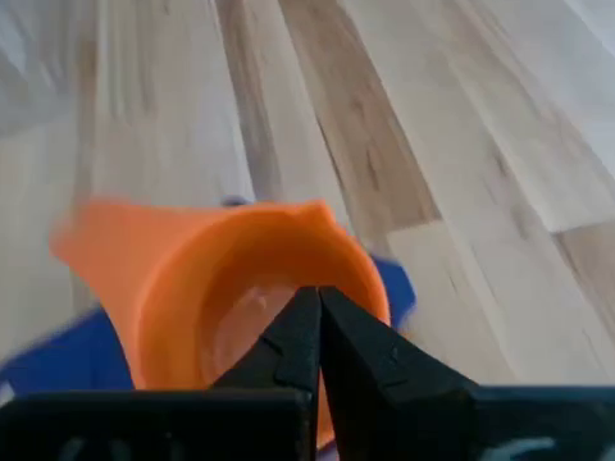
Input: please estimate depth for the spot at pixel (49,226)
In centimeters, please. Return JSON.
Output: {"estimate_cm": 22}
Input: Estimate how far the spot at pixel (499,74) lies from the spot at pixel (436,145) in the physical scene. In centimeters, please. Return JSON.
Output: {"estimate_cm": 7}
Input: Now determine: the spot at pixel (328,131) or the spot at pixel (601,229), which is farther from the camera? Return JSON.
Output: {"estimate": "spot at pixel (328,131)"}
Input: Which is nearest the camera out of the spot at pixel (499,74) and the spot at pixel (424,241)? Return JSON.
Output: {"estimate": "spot at pixel (424,241)"}
